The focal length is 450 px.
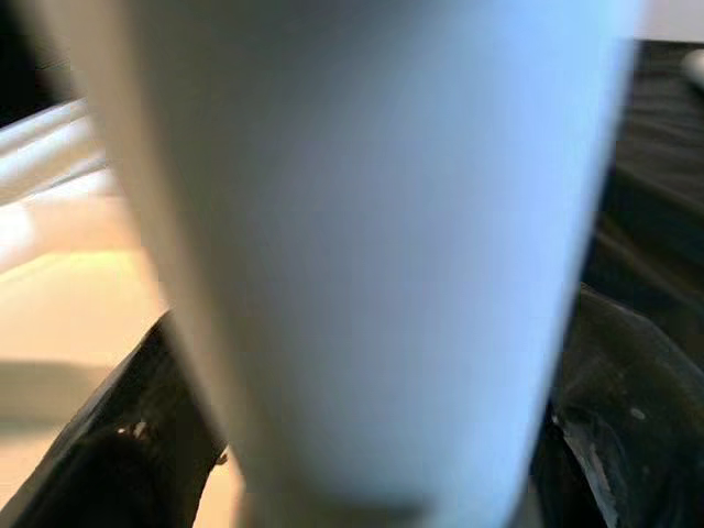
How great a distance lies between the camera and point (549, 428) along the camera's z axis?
67mm

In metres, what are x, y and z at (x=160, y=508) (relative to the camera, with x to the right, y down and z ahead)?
(-0.028, 0.036, 0.063)

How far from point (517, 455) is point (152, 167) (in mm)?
69

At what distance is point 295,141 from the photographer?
5.0 centimetres

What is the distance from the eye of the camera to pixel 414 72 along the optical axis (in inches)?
1.90

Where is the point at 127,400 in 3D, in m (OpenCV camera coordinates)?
(-0.031, 0.020, 0.061)

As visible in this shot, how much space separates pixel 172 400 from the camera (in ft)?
0.208

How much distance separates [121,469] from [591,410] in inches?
2.55

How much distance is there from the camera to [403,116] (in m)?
0.050

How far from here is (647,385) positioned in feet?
0.191

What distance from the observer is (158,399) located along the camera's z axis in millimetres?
62

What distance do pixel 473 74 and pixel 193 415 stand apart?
61 millimetres

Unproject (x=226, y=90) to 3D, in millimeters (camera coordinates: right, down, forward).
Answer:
(-14, -19, 50)

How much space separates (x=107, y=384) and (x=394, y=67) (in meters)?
0.058

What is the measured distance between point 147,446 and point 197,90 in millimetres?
47

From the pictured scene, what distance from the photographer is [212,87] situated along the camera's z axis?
5.0 cm

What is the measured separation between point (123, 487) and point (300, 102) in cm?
5.5

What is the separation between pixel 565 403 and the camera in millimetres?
64
